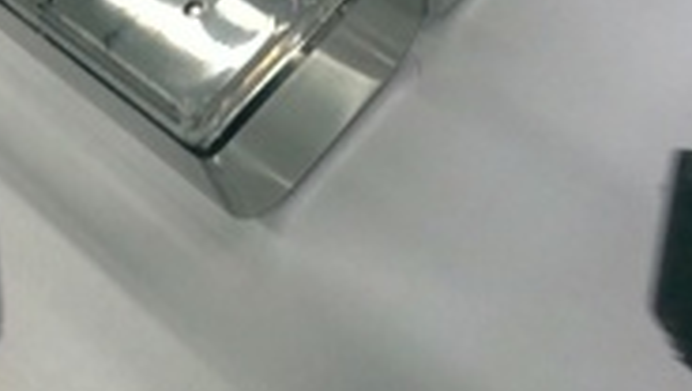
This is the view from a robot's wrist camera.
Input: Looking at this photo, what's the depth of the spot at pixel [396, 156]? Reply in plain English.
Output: Estimated at 18.1 cm.
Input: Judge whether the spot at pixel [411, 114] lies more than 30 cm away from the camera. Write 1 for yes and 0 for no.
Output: 0
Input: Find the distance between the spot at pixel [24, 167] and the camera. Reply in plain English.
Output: That's 18.5 cm.
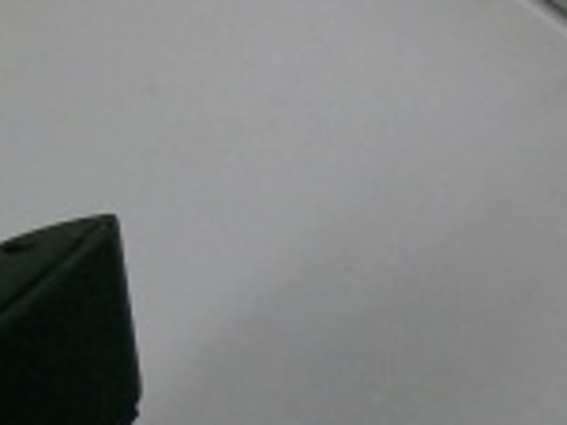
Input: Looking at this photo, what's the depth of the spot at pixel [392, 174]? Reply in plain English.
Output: Estimated at 18.5 cm.
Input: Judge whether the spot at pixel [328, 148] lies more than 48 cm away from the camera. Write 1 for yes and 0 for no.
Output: 0
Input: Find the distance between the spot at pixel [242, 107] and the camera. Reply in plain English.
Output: That's 20.7 cm.
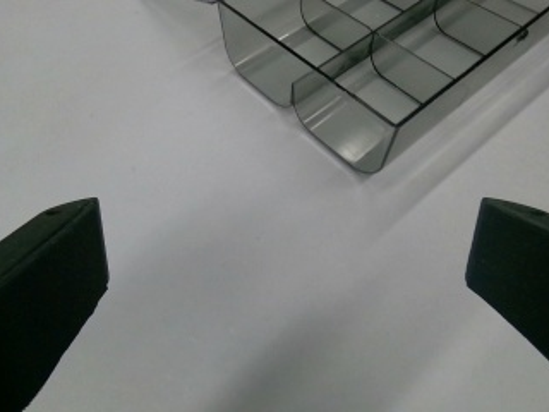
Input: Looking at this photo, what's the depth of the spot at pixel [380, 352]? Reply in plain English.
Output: Estimated at 15.1 cm.
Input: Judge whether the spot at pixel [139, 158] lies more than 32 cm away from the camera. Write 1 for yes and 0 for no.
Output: 0
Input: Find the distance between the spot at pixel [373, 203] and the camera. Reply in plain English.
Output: That's 18.4 cm.
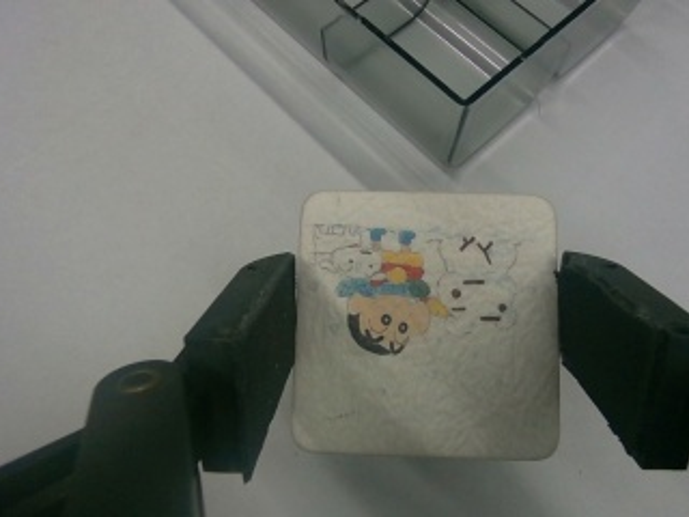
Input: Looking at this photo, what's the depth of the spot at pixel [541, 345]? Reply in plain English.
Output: Estimated at 8.9 cm.
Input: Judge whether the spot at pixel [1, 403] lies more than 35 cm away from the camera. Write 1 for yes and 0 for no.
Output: 0
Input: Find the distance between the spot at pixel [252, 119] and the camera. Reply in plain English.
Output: That's 18.1 cm.
